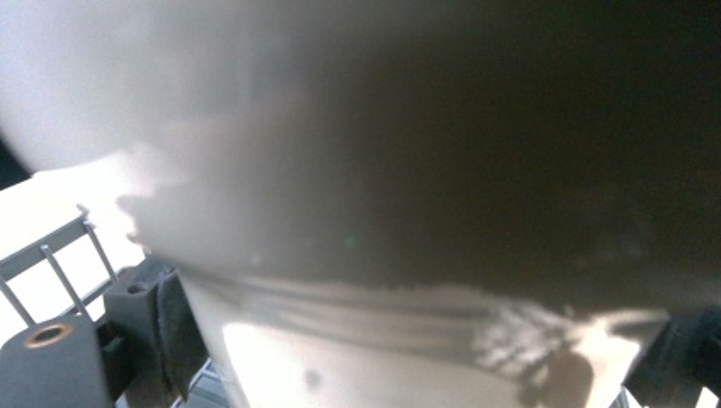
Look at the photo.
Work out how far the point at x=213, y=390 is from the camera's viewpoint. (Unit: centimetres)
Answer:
18.9 centimetres.
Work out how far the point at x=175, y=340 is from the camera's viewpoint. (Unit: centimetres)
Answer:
7.4 centimetres.
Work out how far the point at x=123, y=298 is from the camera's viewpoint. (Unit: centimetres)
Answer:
6.7 centimetres.
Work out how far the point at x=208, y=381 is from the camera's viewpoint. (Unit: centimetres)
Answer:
19.1 centimetres.
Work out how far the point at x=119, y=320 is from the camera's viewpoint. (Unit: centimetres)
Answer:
6.8 centimetres.
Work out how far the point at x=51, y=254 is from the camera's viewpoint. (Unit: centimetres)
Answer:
16.9 centimetres.
